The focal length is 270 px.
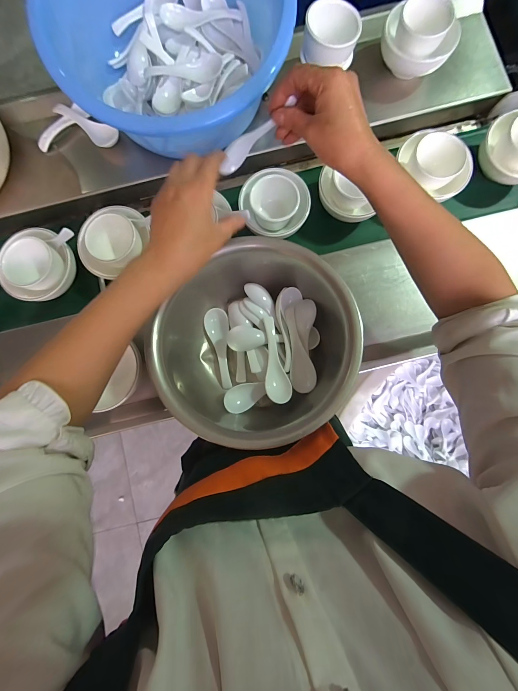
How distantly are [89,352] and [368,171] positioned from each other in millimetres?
320

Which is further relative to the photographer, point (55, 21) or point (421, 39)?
point (421, 39)

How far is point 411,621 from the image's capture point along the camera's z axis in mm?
142

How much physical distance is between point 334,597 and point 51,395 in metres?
0.252

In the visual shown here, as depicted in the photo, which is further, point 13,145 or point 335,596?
point 13,145

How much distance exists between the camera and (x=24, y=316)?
50.0 centimetres

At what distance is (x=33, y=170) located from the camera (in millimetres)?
456

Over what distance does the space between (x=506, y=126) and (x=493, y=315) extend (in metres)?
0.389

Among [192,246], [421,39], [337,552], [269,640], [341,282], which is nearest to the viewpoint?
[269,640]

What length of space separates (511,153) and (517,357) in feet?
1.326

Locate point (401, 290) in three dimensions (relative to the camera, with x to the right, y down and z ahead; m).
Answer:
(0.224, -0.086, 0.422)

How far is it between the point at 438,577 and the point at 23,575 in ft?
0.792

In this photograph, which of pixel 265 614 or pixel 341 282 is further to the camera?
pixel 341 282

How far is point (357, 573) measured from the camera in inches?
6.80

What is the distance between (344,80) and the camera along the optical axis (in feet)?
0.819

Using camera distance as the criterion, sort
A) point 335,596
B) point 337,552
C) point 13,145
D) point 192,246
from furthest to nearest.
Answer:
point 13,145
point 192,246
point 337,552
point 335,596

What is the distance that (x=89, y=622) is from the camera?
6.94 inches

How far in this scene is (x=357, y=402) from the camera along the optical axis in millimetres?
564

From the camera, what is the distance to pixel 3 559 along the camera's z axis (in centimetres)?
16.4

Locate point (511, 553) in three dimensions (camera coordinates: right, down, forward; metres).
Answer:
(0.136, 0.112, 0.144)

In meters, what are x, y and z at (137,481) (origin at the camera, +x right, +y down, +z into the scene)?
(-0.580, 0.647, 1.278)

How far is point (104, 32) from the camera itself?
0.416m

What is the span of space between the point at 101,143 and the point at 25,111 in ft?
0.542
